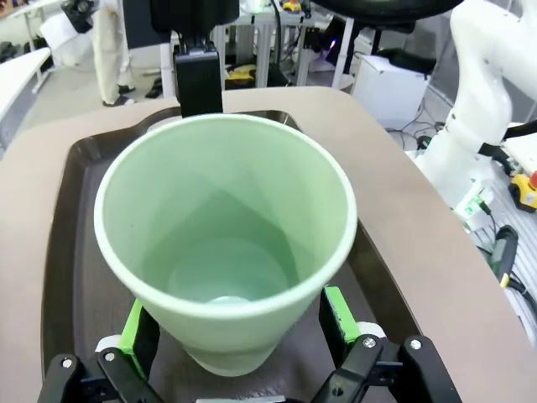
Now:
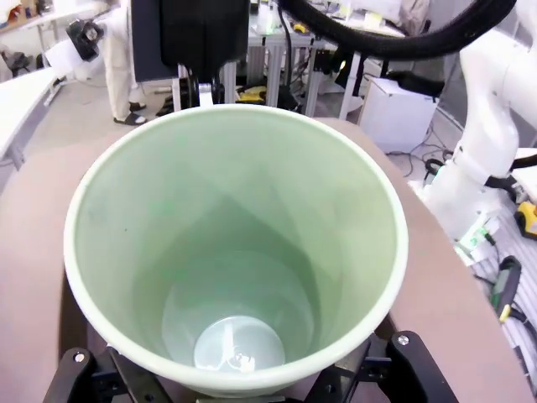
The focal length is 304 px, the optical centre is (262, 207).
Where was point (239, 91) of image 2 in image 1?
[228, 69]
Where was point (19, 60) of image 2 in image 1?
[7, 50]
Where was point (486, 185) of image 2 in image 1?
[479, 152]
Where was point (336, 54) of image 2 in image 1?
[326, 31]
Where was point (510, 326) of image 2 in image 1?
[509, 296]
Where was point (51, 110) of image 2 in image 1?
[40, 97]
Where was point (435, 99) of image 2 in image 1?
[427, 76]
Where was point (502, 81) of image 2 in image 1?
[493, 49]
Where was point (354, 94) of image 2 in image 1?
[345, 72]
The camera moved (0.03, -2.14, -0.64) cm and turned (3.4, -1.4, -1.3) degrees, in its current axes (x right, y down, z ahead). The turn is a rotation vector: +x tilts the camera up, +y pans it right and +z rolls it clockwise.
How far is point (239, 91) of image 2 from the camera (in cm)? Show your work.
In image 1: (228, 69)
Lens distortion: too large to triangulate
Estimated depth ~ 206.2 cm
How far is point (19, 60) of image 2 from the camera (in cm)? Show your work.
In image 1: (7, 50)
Lens distortion: too large to triangulate
Estimated depth ~ 216.4 cm
